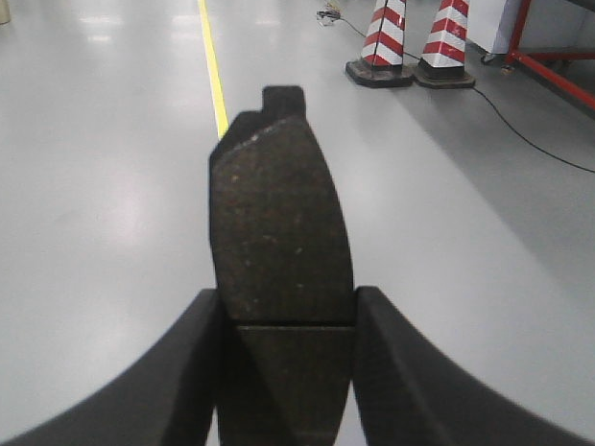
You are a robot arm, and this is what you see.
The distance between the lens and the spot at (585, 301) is 1.517 m.
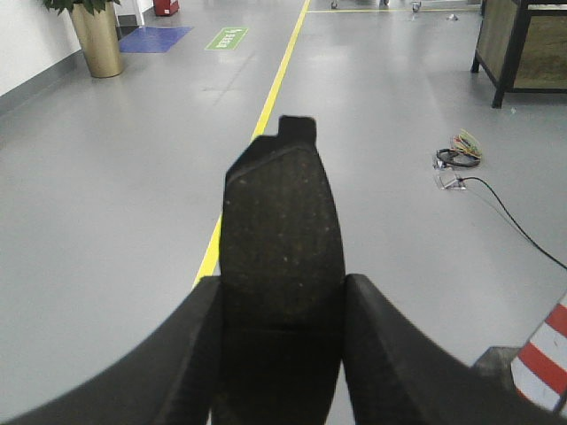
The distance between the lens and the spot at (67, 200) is 2.011 m.
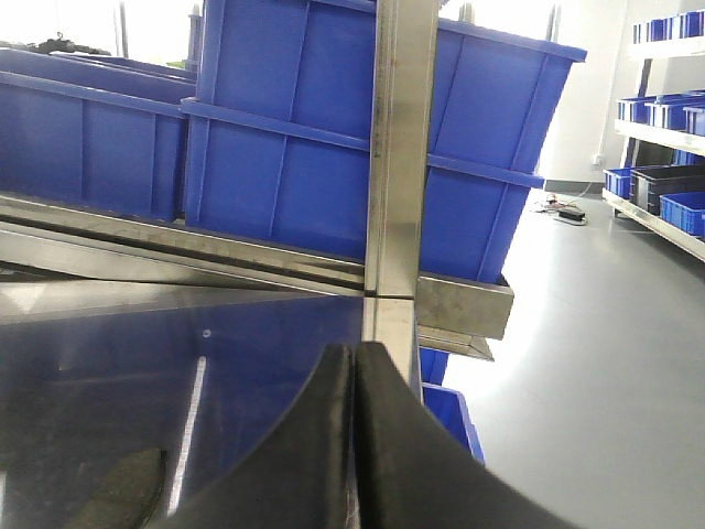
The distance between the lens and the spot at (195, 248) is 0.710 m.
